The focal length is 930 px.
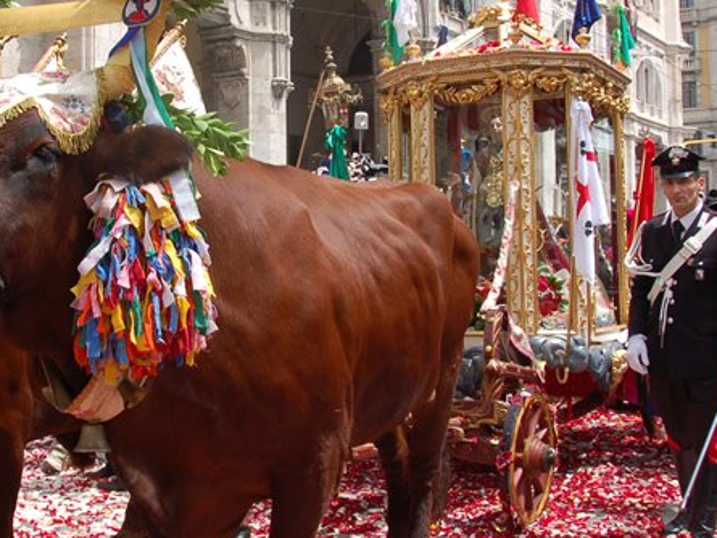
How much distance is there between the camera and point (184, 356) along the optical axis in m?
2.89

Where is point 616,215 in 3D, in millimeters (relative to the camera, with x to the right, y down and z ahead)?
(2702, -582, 10106)

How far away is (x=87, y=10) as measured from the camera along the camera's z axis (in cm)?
299

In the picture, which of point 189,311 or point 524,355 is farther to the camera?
point 524,355

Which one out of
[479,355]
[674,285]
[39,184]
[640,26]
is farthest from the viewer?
[640,26]

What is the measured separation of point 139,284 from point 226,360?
0.54m

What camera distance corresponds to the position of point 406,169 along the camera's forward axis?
947 cm

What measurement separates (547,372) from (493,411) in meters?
1.05

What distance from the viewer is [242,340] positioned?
3.13m

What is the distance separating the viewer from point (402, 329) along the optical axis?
4.29 metres

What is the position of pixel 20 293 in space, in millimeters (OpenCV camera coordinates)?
(-1025, 77, 2737)

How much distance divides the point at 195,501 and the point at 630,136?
106 ft

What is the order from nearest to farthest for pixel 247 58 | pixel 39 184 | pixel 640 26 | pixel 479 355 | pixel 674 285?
pixel 39 184
pixel 674 285
pixel 479 355
pixel 247 58
pixel 640 26

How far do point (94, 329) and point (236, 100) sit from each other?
14910mm

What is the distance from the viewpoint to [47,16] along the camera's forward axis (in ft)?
9.93

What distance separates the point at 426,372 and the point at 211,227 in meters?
1.83

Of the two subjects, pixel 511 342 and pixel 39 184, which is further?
pixel 511 342

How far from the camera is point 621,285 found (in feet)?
31.4

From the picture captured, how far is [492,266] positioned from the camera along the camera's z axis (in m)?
9.72

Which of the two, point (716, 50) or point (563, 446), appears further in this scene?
point (716, 50)

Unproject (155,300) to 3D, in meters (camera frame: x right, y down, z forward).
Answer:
(-0.59, 0.09, 2.67)

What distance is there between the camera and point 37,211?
2703 millimetres

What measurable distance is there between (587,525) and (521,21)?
15.4ft
